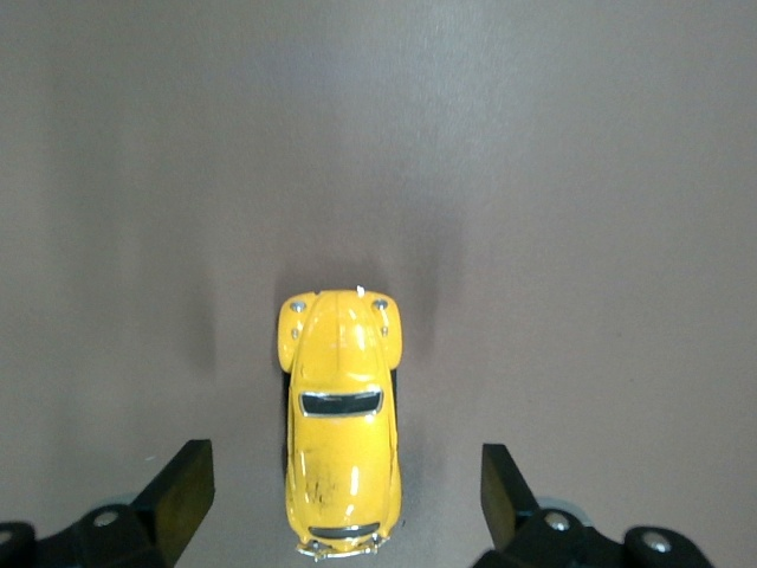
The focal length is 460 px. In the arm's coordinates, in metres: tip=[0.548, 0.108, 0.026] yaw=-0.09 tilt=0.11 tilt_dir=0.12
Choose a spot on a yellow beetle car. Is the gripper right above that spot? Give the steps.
Yellow beetle car: pixel (340, 336)
Where the gripper would land: (351, 452)
Error right in the image ≈ -0.003 m
Error up in the image ≈ 0.043 m
Image right, in the arm's axes = (cos(yaw), sin(yaw)) = (cos(-0.09), sin(-0.09)) = (0.996, -0.090)
Image up, in the arm's axes = (-sin(yaw), cos(yaw)) = (0.090, 0.996)
Move = error right * image right + error up * image up = -0.003 * (0.996, -0.090) + 0.043 * (0.090, 0.996) = (0.001, 0.043) m
Goal = tip + move = (0.548, 0.108) + (0.001, 0.043) = (0.549, 0.151) m
Distance to move = sqrt(0.001^2 + 0.043^2) = 0.043 m
Lined up (within 0.02 m)? 0.043 >= 0.02, so no
